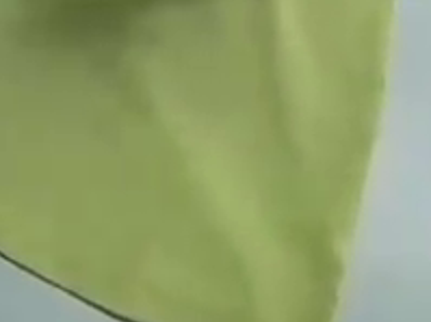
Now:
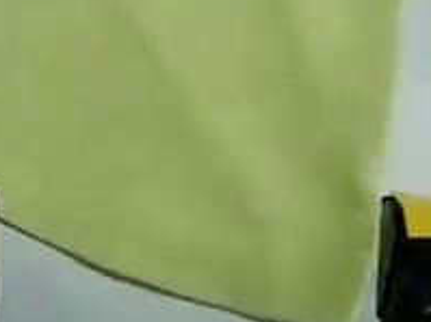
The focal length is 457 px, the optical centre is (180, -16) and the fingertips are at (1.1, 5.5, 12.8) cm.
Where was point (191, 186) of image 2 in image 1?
[187, 243]
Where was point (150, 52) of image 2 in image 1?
[155, 124]
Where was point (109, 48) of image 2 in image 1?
[118, 119]
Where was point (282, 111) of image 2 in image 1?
[271, 176]
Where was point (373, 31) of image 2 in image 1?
[358, 109]
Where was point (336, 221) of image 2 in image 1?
[313, 276]
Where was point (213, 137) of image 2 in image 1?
[208, 201]
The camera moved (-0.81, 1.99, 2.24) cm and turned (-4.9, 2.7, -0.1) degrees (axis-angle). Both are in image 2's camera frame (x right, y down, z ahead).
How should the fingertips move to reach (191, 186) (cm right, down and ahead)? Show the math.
Same point in image 1: (187, 243)
Lens distortion: large, but it has little effect on this depth
With the camera's turn undone = (187, 243) rotated by (4.9, -2.7, 0.1) degrees = (165, 194)
Parallax in x = 165 - 191 = -26 px
Pixels from centre = 165 - 180 = -15 px
Depth = (focal length × move right - pixels from centre × move ahead) / parallax = (457 × (-0.81) - (-15) × 2.24) / (-26) = (-370.17 - (-33.6)) / (-26) = -336.57 / (-26) = 12.9 cm
Right of the camera ≈ 0.3 cm
Down from the camera ≈ 6.2 cm
Offset = (right, down, depth) - fingertips = (0.3, 6.2, 12.9) - (1.1, 5.5, 12.8) = (-0.8, 0.7, 0.1) cm
Would the fingertips close on that exact spot? yes
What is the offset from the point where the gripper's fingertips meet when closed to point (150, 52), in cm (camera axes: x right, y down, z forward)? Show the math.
Same point in image 1: (155, 124)
Lens distortion: too large to triangulate
Depth by eye ≈ 17.0 cm
Right of the camera = (x - centre x) × depth / focal length = (150 - 180) × 17.0 / 457 = -1.1 cm
Down from the camera = (y - centre y) × depth / focal length = (52 - (-16)) × 17.0 / 457 = 2.5 cm
Offset = (right, down, depth) - fingertips = (-1.1, 2.5, 17.0) - (1.1, 5.5, 12.8) = (-2.2, -3.0, 4.2) cm
Would the fingertips close on that exact spot? no
